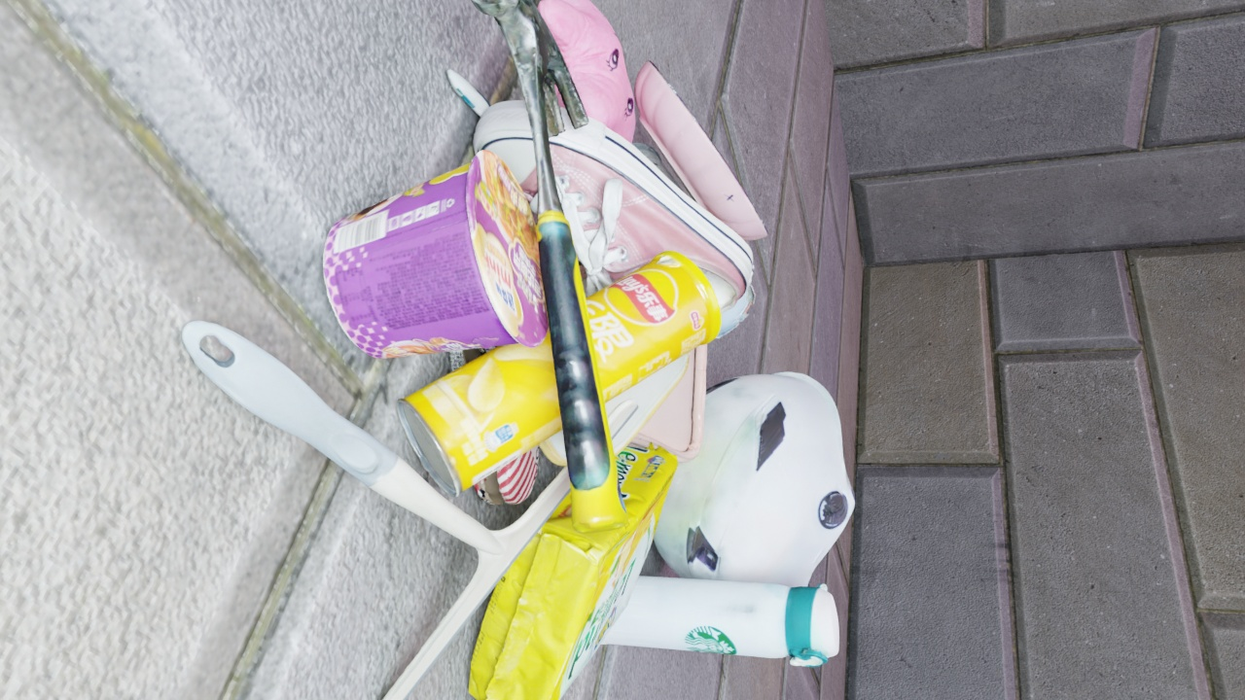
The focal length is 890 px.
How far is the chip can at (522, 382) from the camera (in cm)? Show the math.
Edge pixels: (415, 453), (718, 284)
Real size across the line of sight: about 22.6 cm
Size in pixels = sqrt((718 - 415)^2 + (453 - 284)^2) = 347 px
Depth = focal length * real size / size in pixels = 890 * 22.6 / 347 = 58.0 cm
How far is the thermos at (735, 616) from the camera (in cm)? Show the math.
Edge pixels: (603, 635), (839, 645)
Real size across the line of sight: about 21.6 cm
Size in pixels = sqrt((839 - 603)^2 + (645 - 635)^2) = 236 px
Depth = focal length * real size / size in pixels = 890 * 21.6 / 236 = 81.5 cm
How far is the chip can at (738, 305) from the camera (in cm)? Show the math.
Edge pixels: (640, 141), (723, 336)
Real size across the line of sight: about 19.6 cm
Size in pixels = sqrt((723 - 640)^2 + (336 - 141)^2) = 212 px
Depth = focal length * real size / size in pixels = 890 * 19.6 / 212 = 82.3 cm
